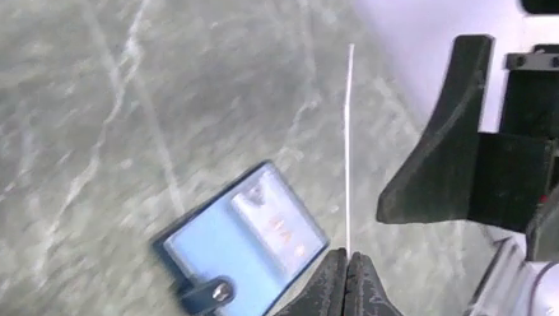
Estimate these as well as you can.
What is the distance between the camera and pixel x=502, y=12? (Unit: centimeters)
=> 70.5cm.
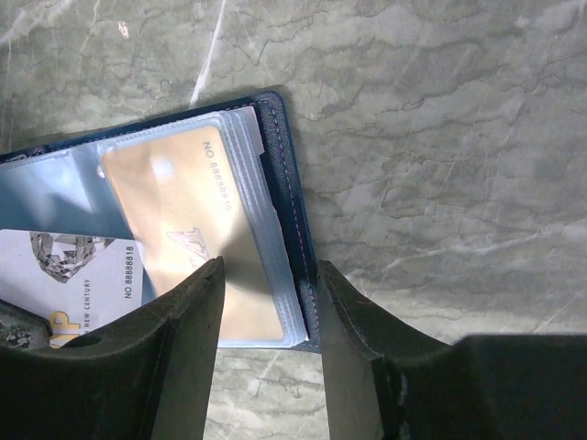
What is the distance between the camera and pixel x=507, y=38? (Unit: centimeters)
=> 11.5cm.
